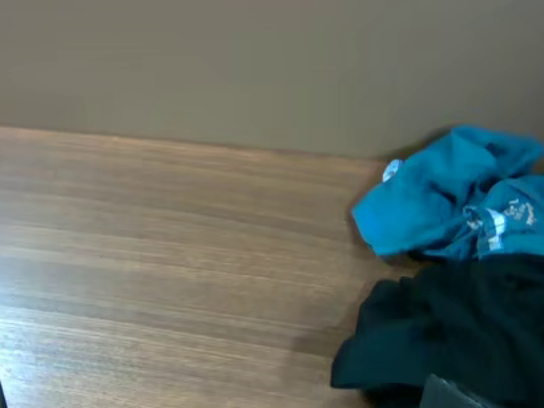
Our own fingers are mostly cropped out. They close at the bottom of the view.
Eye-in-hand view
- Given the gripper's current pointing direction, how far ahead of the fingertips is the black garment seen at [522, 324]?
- 18.1 cm.
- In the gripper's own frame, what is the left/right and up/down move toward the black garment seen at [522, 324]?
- Right 21.2 cm, down 11.2 cm.
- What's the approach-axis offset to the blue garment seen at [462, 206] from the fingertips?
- 34.6 cm.
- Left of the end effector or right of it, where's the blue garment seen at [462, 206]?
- Right.
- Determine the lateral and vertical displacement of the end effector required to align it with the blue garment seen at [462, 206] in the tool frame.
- Right 24.4 cm, down 8.3 cm.
